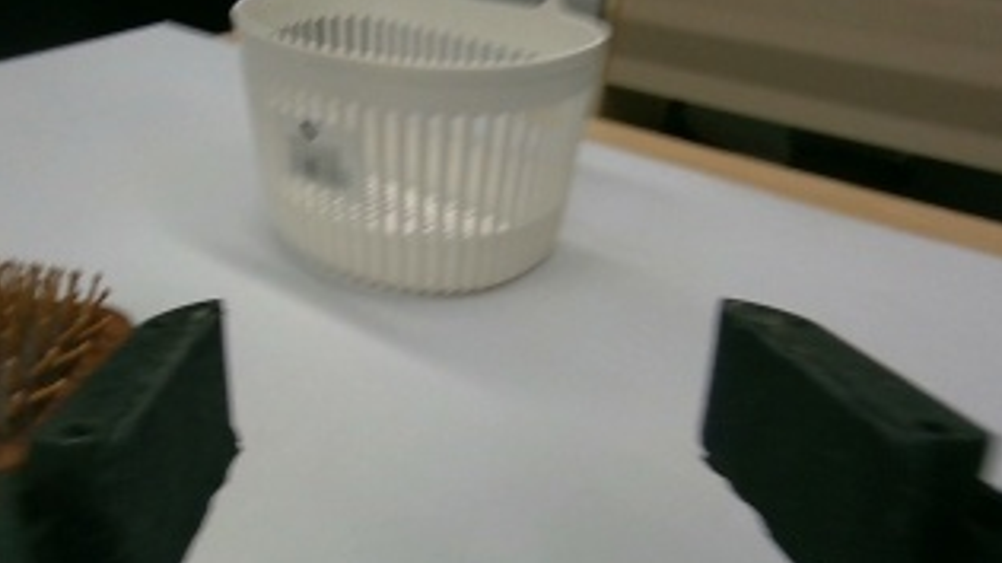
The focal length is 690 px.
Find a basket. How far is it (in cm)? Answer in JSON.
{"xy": [421, 125], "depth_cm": 24.7}
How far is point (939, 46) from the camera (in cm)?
112.0
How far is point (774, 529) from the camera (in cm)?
8.3
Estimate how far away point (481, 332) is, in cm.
27.9
